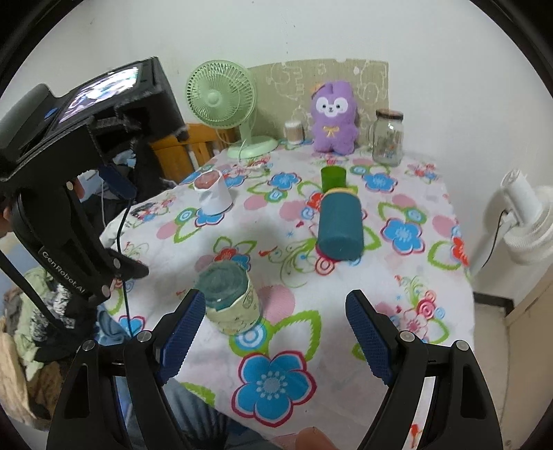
Operator: Scanning the image from left to right, is the green cup at (333, 177) passed before the green fan?
Robot: no
Operator: Which side of the white paper cup at (213, 194) would I tap, left or right as seen in the image, to move it farther from the green cup at (333, 177)?
Robot: right
Operator: Assuming the lens faces north, is the green fan east or west of the teal cylinder at (340, 225)?
Robot: west
Operator: Moving straight from the camera at a steady speed, which of the teal cylinder at (340, 225) or the green fan would be reached sooner?
Robot: the teal cylinder
Operator: In a mirrored copy of the camera image, which side of the white paper cup at (213, 194) would the teal cylinder at (340, 225) appear on: left or right?
Robot: left
Operator: If the green fan is ranked as more distant from the camera than the teal cylinder at (340, 225), is that ranking correct or wrong?
Robot: correct
